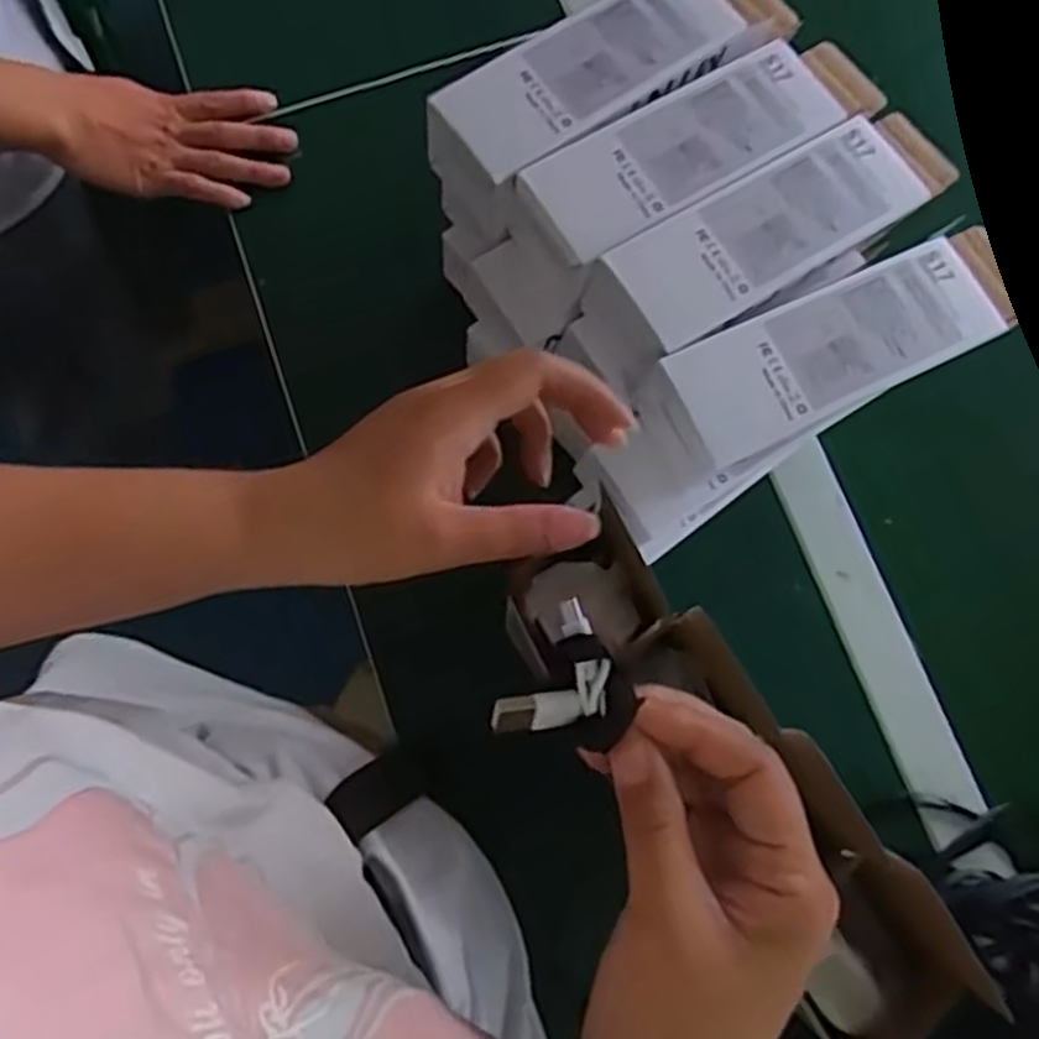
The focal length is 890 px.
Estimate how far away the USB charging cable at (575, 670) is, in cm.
27.3
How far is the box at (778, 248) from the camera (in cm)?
48.2
